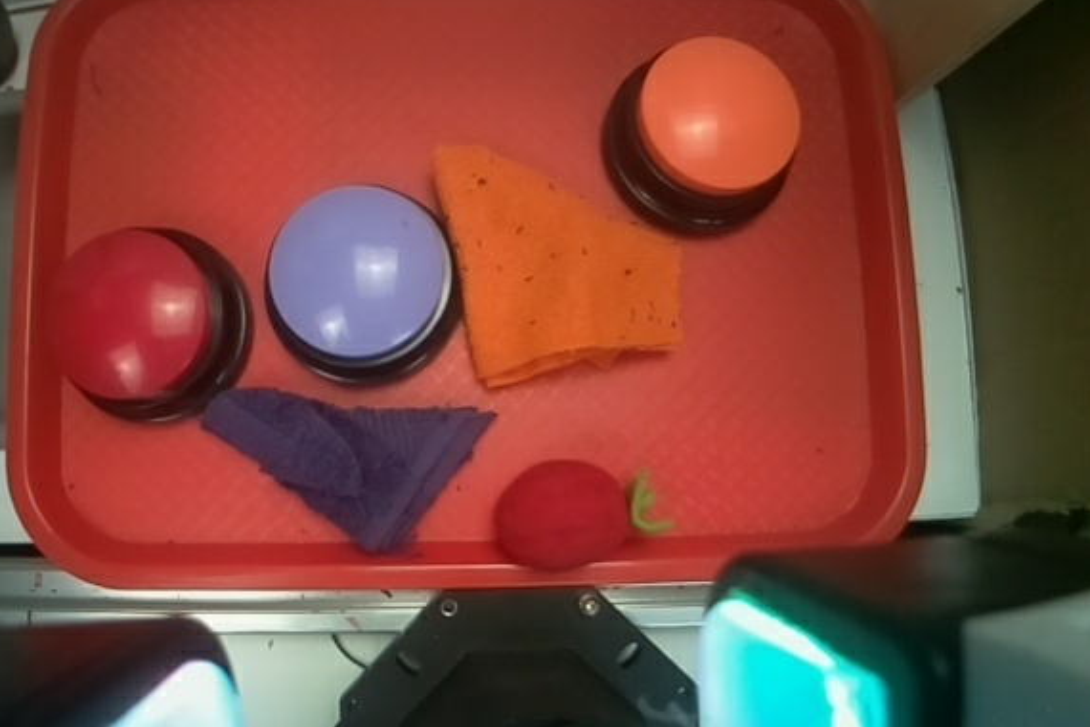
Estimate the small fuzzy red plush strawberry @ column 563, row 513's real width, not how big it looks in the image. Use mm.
Somewhere near 54 mm.
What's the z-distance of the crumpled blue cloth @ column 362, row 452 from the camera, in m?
Roughly 0.268 m from the viewpoint.
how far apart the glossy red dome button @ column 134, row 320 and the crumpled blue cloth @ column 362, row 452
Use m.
Just about 0.105 m.
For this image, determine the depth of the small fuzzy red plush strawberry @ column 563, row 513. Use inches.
It's about 9.5 in away.
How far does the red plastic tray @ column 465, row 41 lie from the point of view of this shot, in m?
Its depth is about 0.289 m.
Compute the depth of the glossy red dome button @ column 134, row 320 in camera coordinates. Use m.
0.248 m.
